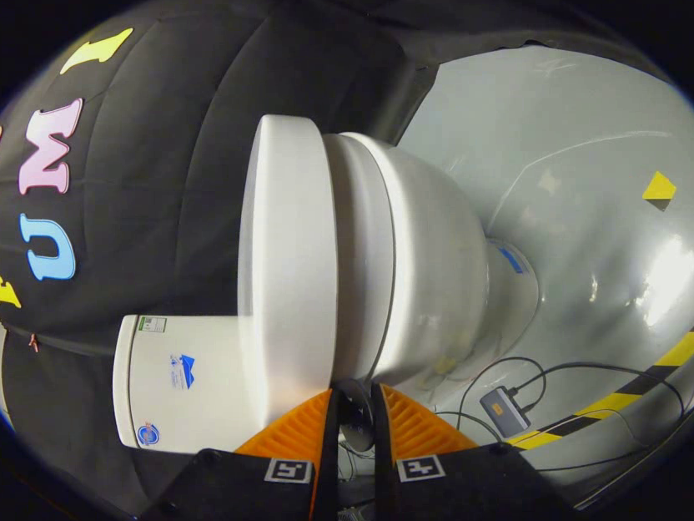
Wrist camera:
Looking at this photo, is the spot at pixel (542, 402) farther from the camera than the smooth white toilet lid at (287, 265)? Reply YES or NO.
YES.
Estimate how far from the lens the spot at pixel (497, 149) is.
Roughly 44.9 centimeters.
